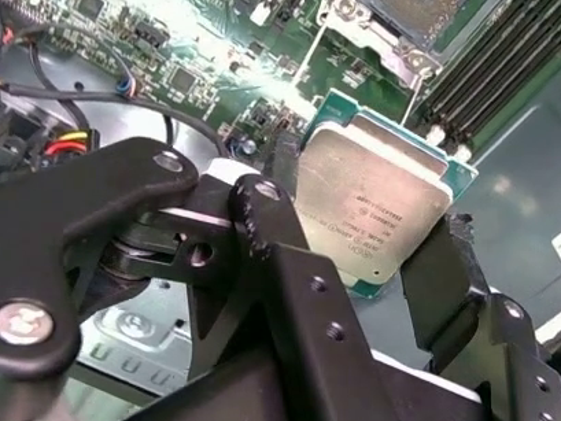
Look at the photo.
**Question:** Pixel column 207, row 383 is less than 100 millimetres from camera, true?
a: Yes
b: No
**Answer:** a

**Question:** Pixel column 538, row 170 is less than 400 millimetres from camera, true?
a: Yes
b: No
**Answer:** a

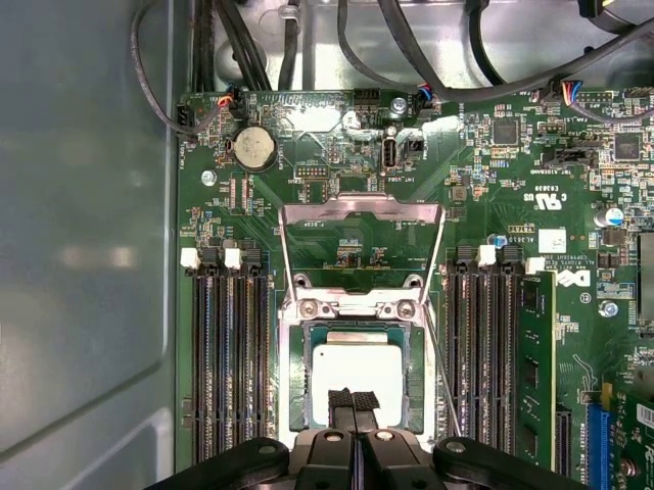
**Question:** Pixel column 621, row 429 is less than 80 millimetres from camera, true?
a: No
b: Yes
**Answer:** a

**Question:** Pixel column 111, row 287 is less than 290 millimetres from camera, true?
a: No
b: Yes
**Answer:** b

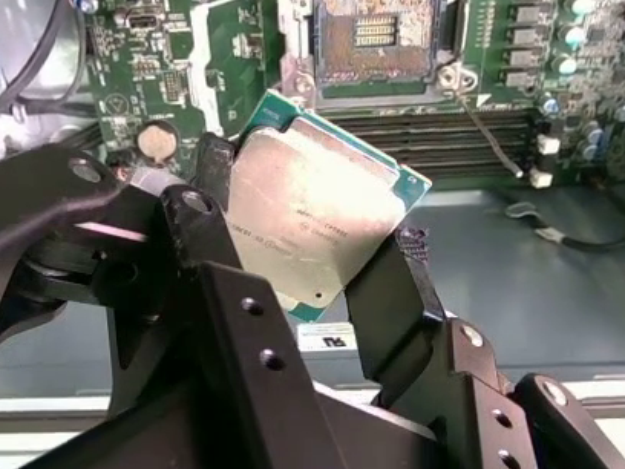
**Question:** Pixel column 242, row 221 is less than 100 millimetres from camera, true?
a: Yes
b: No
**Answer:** b

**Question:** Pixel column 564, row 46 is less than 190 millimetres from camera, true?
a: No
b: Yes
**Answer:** a

